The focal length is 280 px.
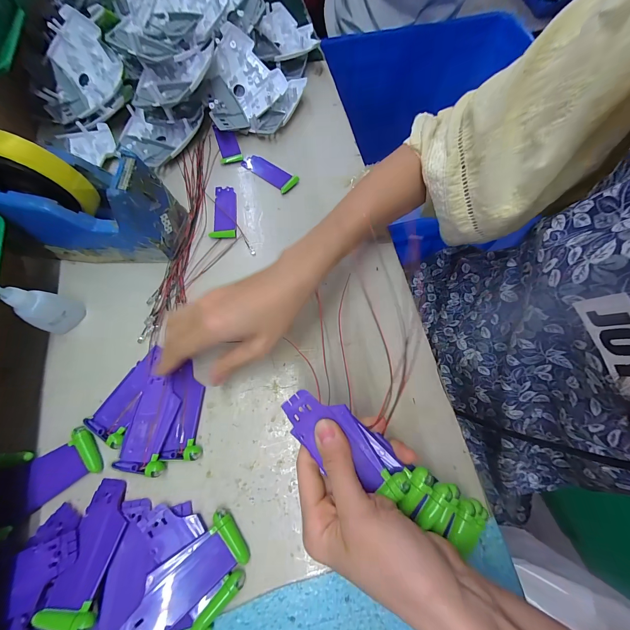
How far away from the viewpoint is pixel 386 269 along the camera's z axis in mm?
326

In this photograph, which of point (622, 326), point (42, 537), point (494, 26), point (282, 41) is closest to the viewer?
point (622, 326)

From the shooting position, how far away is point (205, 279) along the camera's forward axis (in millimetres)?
313

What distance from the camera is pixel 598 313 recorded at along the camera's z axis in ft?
0.575

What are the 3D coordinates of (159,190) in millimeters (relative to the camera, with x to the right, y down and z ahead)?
(-162, -129, 288)

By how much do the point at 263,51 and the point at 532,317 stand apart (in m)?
0.484

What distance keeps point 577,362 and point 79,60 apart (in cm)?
62.6

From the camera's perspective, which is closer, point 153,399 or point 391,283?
point 153,399

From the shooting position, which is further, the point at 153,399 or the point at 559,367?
the point at 153,399

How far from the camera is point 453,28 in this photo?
1.907 feet

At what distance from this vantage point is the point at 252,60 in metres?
0.369

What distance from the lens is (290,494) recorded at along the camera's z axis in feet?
0.798

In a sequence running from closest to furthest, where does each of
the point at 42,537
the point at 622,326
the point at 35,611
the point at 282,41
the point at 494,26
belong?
the point at 622,326 → the point at 35,611 → the point at 42,537 → the point at 282,41 → the point at 494,26

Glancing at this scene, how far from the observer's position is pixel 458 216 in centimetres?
26.7

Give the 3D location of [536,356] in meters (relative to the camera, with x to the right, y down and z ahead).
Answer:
(0.186, 0.035, 0.232)

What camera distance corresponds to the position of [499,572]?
8.83 inches

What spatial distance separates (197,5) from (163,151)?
0.646 feet

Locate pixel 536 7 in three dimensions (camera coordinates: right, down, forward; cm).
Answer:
(115.9, -161.1, 145.3)

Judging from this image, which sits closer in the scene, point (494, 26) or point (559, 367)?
point (559, 367)

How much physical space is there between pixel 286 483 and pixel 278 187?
337mm

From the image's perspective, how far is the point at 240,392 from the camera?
273 mm

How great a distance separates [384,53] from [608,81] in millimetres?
575

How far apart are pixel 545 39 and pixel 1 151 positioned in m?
0.418
